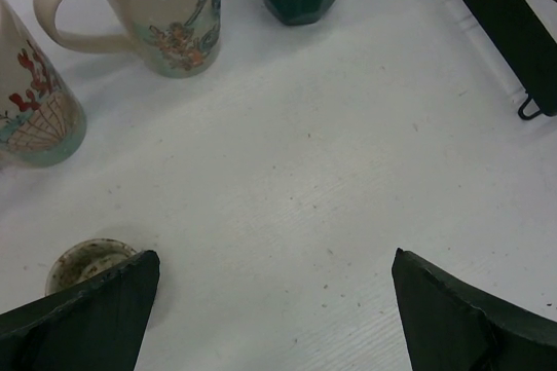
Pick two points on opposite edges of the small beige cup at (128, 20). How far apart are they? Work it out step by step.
Real span: about 12.2 cm
Endpoints: (38, 20), (219, 20)
Span in pixels = 219 - 38 = 181 px
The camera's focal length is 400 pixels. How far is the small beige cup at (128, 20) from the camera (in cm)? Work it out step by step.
Depth = focal length * real span / span in pixels = 400 * 12.2 / 181 = 27.0 cm
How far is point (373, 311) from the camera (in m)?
0.34
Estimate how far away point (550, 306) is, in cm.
35.1
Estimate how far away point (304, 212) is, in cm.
34.5
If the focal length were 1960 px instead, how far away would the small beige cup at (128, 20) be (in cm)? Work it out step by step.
Depth = focal length * real span / span in pixels = 1960 * 12.2 / 181 = 132.1 cm
